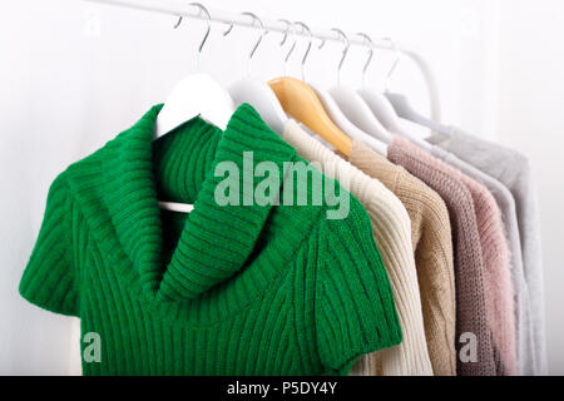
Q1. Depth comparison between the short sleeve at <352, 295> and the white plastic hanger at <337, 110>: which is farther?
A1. the white plastic hanger

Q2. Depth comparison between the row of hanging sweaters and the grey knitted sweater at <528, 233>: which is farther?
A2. the grey knitted sweater

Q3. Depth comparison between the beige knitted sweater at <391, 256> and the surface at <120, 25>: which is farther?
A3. the surface at <120, 25>

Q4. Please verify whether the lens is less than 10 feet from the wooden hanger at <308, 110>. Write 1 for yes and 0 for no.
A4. 1

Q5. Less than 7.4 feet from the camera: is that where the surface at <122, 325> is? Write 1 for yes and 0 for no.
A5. 1

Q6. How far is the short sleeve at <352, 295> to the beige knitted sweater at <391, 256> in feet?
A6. 0.3 feet

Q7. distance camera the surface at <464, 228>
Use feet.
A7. 4.7 feet

